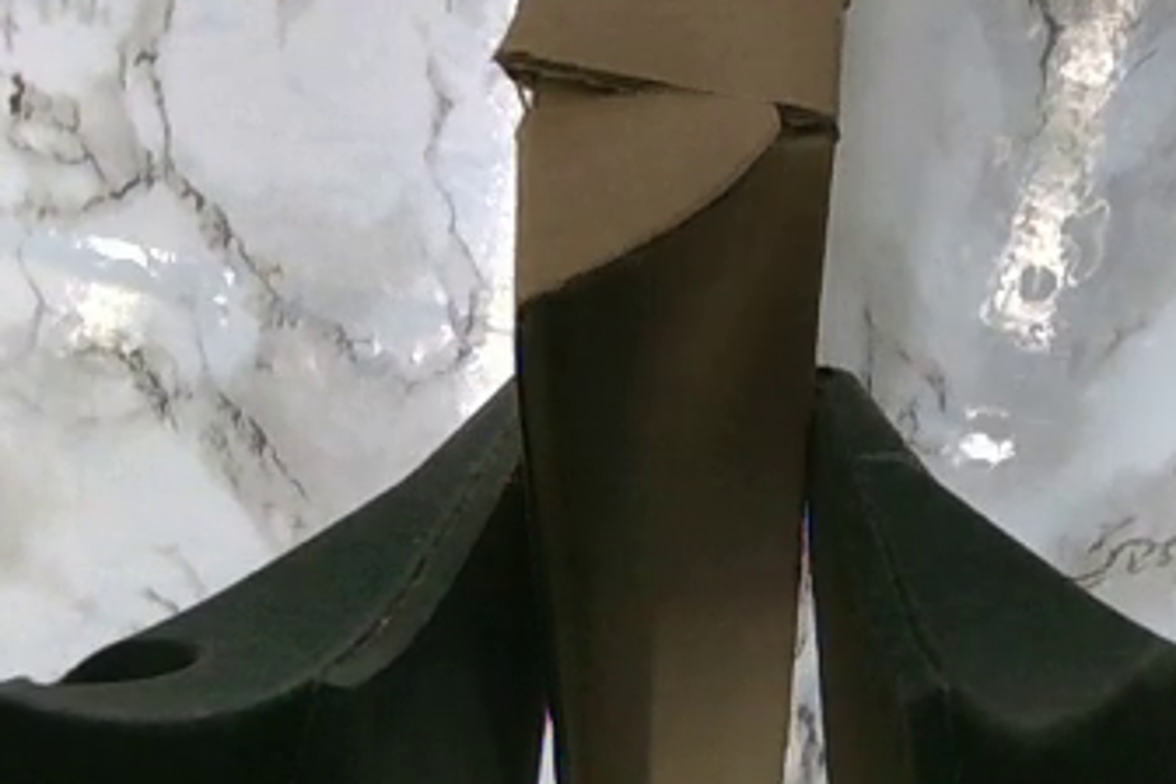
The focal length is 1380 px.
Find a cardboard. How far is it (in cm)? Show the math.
Location: (677, 33)
Opposite edges: (518, 370), (808, 393)
Apparent size = √((808 − 518)² + (393 − 370)²) = 291 px
True size ≈ 2.5 cm
Distance from the camera = focal length × true size / apparent size = 1380 × 2.5 / 291 = 11.9 cm
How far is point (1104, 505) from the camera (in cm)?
24.9
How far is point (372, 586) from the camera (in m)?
0.086
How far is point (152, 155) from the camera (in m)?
0.232
